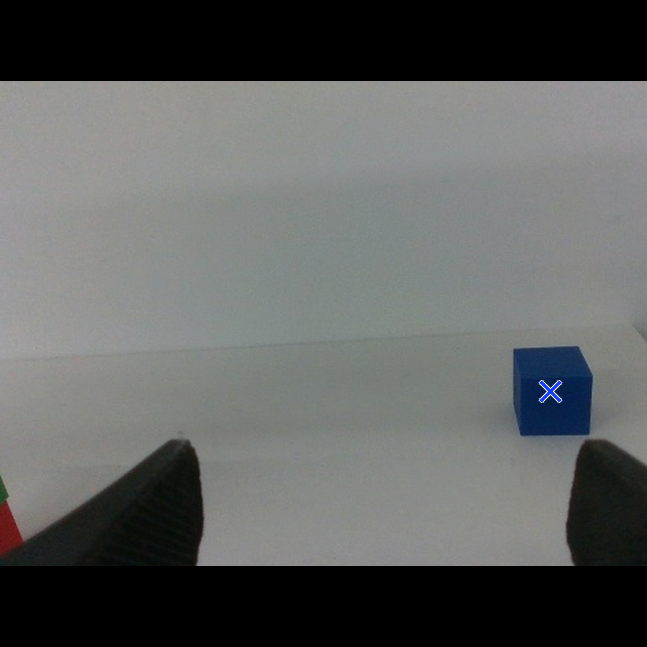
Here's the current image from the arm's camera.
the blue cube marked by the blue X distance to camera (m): 0.447
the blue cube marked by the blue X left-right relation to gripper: right
